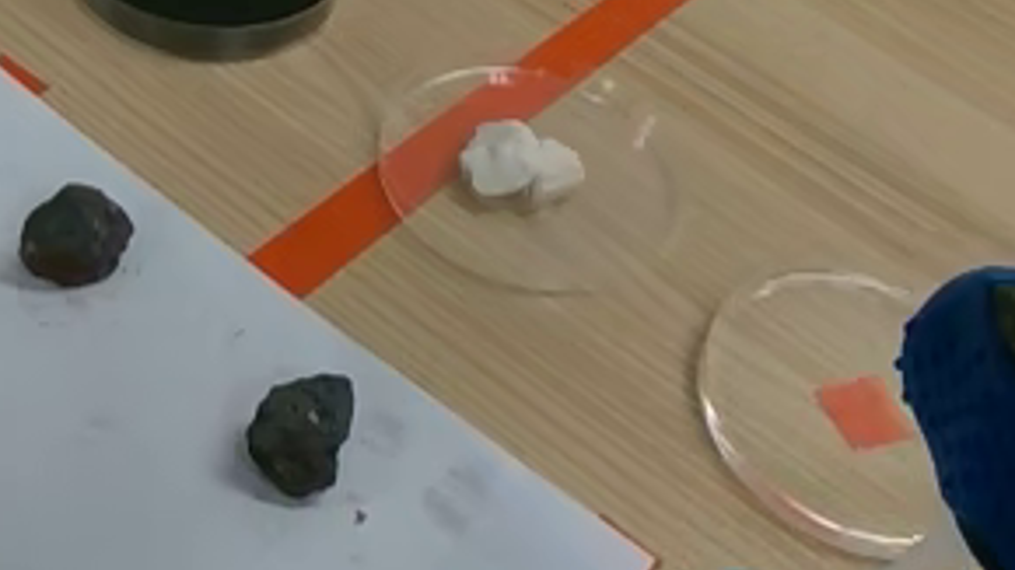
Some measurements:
Q: Give me the width of the small dark stone located at (82, 232), please.
[A] 13.2 cm [B] 4.3 cm [C] 7.5 cm [D] 2.5 cm
A: D
Q: Checking: how far is the small dark stone located at (82, 232) from my camera right now?
[A] 15.1 cm [B] 22.7 cm [C] 10.1 cm [D] 34.0 cm
A: D
